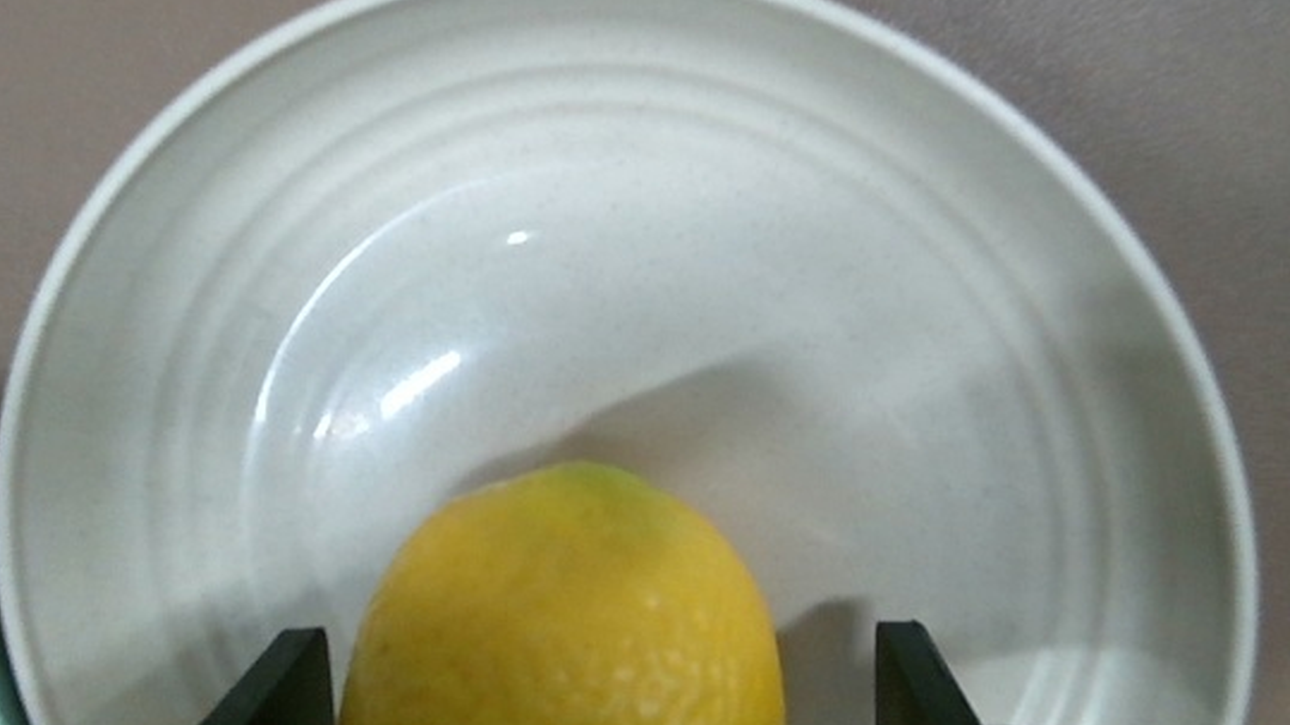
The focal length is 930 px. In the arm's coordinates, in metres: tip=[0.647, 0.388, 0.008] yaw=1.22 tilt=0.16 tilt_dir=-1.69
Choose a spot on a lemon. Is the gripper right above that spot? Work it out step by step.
Lemon: pixel (561, 697)
Where the gripper would land: (610, 624)
Gap right in the picture ≈ 0.005 m, ignoring height (the point only appears left of the landing spot because of the viewpoint)
Gap up in the picture ≈ 0.019 m, ignoring height (the point only appears below the landing spot because of the viewpoint)
Picture right, in the arm's axes = (cos(yaw), sin(yaw)) = (cos(1.22), sin(1.22)) = (0.344, 0.939)
Picture up, in the arm's axes = (-sin(yaw), cos(yaw)) = (-0.939, 0.344)
Move = gap right * picture right + gap up * picture up = 0.005 * (0.344, 0.939) + 0.019 * (-0.939, 0.344) = (-0.016, 0.011) m
Target = tip + move = (0.647, 0.388) + (-0.016, 0.011) = (0.631, 0.399) m
Length of the move = sqrt((-0.016)^2 + 0.011^2) = 0.019 m
Lined up (within 0.02 m)? 0.019 < 0.02, so yes
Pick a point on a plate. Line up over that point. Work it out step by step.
Plate: pixel (668, 218)
Where the gripper would land: (610, 624)
Gap right in the picture ≈ 0.013 m
Gap up in the picture ≈ 0.075 m
Picture right, in the arm's axes = (cos(yaw), sin(yaw)) = (cos(1.22), sin(1.22)) = (0.344, 0.939)
Picture up, in the arm's axes = (-sin(yaw), cos(yaw)) = (-0.939, 0.344)
Move = gap right * picture right + gap up * picture up = 0.013 * (0.344, 0.939) + 0.075 * (-0.939, 0.344) = (-0.066, 0.038) m
Target = tip + move = (0.647, 0.388) + (-0.066, 0.038) = (0.581, 0.426) m
Length of the move = sqrt((-0.066)^2 + 0.038^2) = 0.076 m
Lined up before the move (within 0.02 m)? 0.076 >= 0.02, so no
